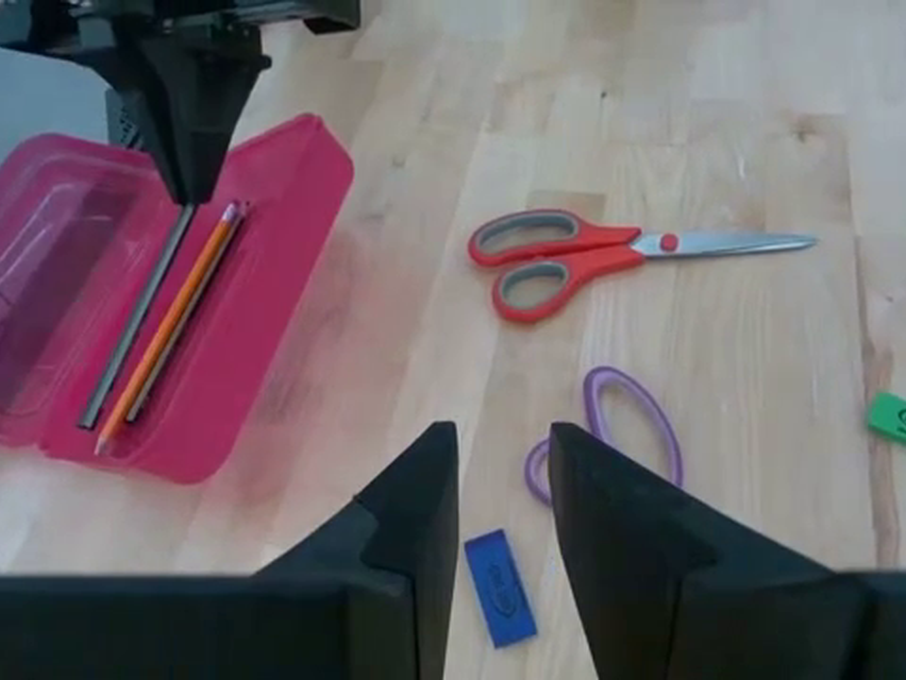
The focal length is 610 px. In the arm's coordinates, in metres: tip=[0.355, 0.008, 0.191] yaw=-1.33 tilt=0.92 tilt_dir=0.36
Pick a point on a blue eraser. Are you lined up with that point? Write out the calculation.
Blue eraser: at (499, 586)
Where the gripper would land, going straight down: (539, 617)
Gap right in the image ≈ -0.017 m
Gap up in the image ≈ 0.012 m
Image right, in the arm's axes = (cos(yaw), sin(yaw)) = (cos(-1.33), sin(-1.33)) = (0.238, -0.971)
Image up, in the arm's axes = (-sin(yaw), cos(yaw)) = (0.971, 0.238)
Move = gap right * image right + gap up * image up = -0.017 * (0.238, -0.971) + 0.012 * (0.971, 0.238) = (0.008, 0.019) m
Target = tip + move = (0.355, 0.008) + (0.008, 0.019) = (0.363, 0.027) m
Distance to move = sqrt(0.008^2 + 0.019^2) = 0.021 m
Lined up (within 0.02 m)? 0.021 >= 0.02, so no
